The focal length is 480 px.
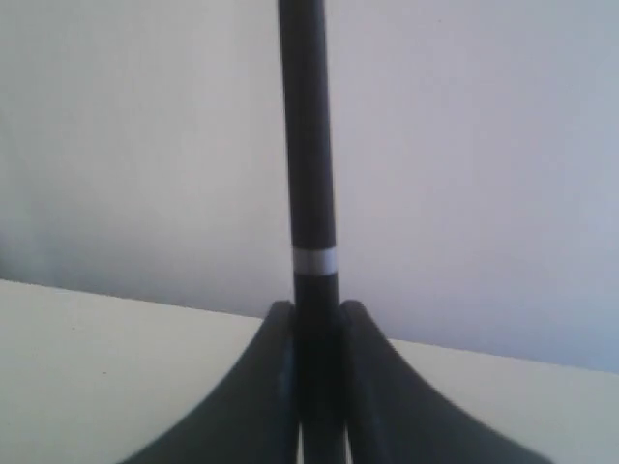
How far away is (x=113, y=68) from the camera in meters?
0.602

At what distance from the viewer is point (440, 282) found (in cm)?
57.0

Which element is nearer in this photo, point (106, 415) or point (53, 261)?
point (106, 415)

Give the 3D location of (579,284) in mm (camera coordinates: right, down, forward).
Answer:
(283, 77, 502)

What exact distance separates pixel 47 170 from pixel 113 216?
0.123 meters

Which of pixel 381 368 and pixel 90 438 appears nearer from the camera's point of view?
pixel 381 368

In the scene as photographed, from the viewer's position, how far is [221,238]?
0.673m

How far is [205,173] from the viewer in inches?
24.80

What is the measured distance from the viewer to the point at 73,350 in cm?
64.9

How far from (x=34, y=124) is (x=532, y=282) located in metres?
0.696

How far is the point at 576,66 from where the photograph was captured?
420mm

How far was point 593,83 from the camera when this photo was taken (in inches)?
16.57

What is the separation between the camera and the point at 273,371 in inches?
3.41

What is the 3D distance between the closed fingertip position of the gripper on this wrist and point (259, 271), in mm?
563

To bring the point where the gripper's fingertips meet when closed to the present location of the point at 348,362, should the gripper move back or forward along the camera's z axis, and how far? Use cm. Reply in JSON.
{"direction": "back", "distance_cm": 2.4}

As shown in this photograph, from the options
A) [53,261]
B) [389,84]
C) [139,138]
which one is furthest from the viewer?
[53,261]

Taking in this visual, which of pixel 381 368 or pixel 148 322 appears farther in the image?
pixel 148 322

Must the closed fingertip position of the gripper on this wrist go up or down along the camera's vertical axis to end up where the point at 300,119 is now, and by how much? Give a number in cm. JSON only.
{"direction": "up", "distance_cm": 5.1}

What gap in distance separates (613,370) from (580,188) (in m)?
0.216

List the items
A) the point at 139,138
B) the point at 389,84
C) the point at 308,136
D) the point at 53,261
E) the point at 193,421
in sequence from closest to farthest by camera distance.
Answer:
the point at 193,421 < the point at 308,136 < the point at 389,84 < the point at 139,138 < the point at 53,261

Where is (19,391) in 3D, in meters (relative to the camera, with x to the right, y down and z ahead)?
(-0.353, 0.222, 0.588)

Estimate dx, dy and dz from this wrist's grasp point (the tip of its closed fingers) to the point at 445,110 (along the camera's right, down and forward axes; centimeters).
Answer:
(13.7, -13.5, 36.3)

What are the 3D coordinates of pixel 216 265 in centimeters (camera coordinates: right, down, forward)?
(-13.6, 8.0, 70.1)

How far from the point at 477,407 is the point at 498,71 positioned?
0.325m

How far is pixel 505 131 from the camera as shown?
0.470 metres

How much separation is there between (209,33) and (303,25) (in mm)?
487

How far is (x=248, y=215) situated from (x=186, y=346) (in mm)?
189
